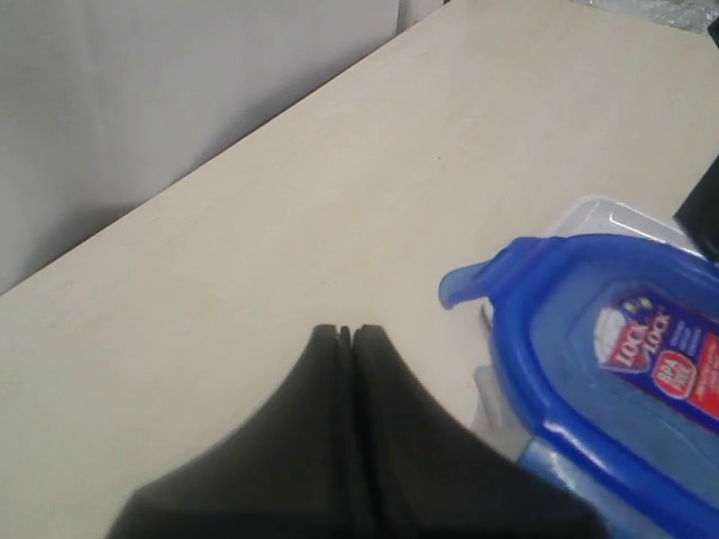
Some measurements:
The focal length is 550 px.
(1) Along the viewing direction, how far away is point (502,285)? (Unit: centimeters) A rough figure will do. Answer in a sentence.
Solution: Point (502,285) lies at roughly 14 centimeters from the camera.
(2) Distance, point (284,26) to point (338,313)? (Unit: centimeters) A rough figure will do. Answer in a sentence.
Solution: As the crow flies, point (284,26) to point (338,313) is 30 centimeters.
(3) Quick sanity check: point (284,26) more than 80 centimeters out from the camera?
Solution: no
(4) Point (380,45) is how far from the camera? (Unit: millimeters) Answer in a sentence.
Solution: In camera coordinates, point (380,45) has a depth of 700 millimeters.
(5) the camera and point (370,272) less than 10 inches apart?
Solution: no
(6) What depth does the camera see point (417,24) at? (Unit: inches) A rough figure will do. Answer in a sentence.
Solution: The camera sees point (417,24) at a depth of 29 inches.
